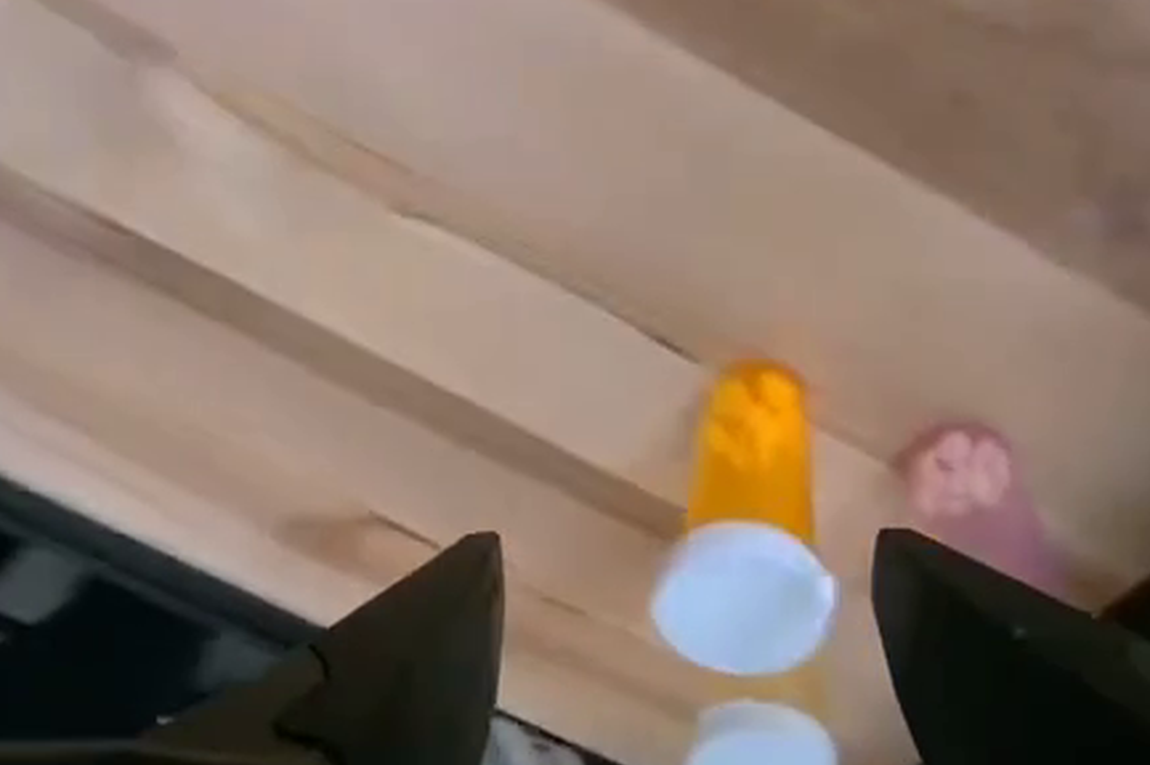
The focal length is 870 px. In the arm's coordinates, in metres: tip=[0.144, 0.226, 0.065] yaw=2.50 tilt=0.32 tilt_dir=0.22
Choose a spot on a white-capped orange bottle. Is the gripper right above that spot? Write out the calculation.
White-capped orange bottle: at (747, 593)
Going straight down, the gripper lands at: (755, 306)
Gap right in the picture ≈ 0.006 m
Gap up in the picture ≈ -0.020 m
Picture right, in the arm's axes = (cos(yaw), sin(yaw)) = (cos(2.50), sin(2.50)) = (-0.801, 0.598)
Picture up, in the arm's axes = (-sin(yaw), cos(yaw)) = (-0.598, -0.801)
Move = gap right · picture right + gap up · picture up = 0.006 · (-0.801, 0.598) + (-0.020) · (-0.598, -0.801) = (0.007, 0.020) m
Goal = tip + move = (0.144, 0.226) + (0.007, 0.020) = (0.151, 0.246) m
Length of the move = √(0.007² + 0.020²) = 0.021 m
Lined up (within 0.02 m)? 0.021 ≥ 0.02, so no
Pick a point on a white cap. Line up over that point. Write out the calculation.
White cap: at (766, 753)
Going straight down, the gripper lands at: (755, 306)
Gap right in the picture ≈ 0.013 m
Gap up in the picture ≈ -0.050 m
Picture right, in the arm's axes = (cos(yaw), sin(yaw)) = (cos(2.50), sin(2.50)) = (-0.801, 0.598)
Picture up, in the arm's axes = (-sin(yaw), cos(yaw)) = (-0.598, -0.801)
Move = gap right · picture right + gap up · picture up = 0.013 · (-0.801, 0.598) + (-0.050) · (-0.598, -0.801) = (0.019, 0.048) m
Goal = tip + move = (0.144, 0.226) + (0.019, 0.048) = (0.163, 0.274) m
Length of the move = √(0.019² + 0.048²) = 0.052 m
Lined up already (within 0.02 m)? 0.052 ≥ 0.02, so no
